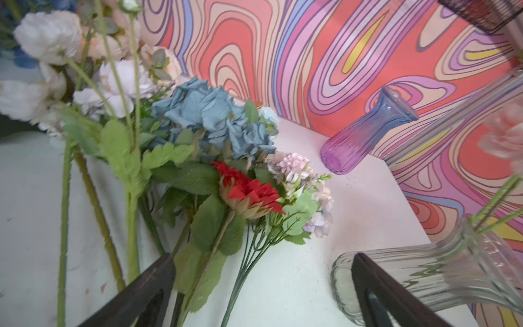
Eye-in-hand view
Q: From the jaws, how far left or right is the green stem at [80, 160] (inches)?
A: Left: 8.5 in.
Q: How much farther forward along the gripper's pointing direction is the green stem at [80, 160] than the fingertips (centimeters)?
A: 13.6 cm.
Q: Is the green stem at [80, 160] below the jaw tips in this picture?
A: No.
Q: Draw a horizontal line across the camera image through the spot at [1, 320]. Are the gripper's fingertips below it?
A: No.
